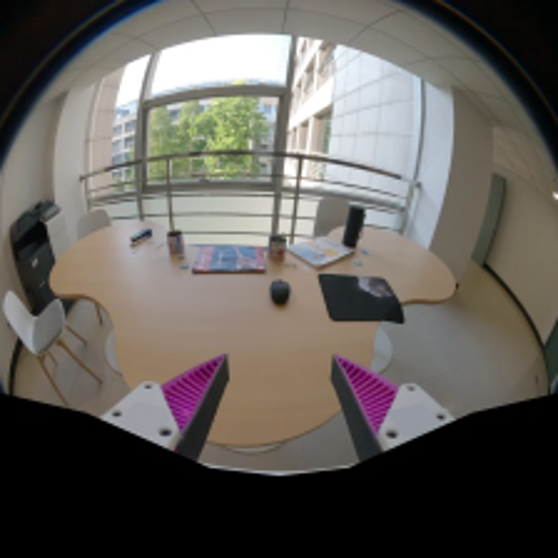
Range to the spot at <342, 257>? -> 0.95 metres
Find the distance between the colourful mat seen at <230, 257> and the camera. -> 0.86 metres
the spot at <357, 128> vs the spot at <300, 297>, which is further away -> the spot at <357, 128>
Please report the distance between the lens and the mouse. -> 0.65 metres
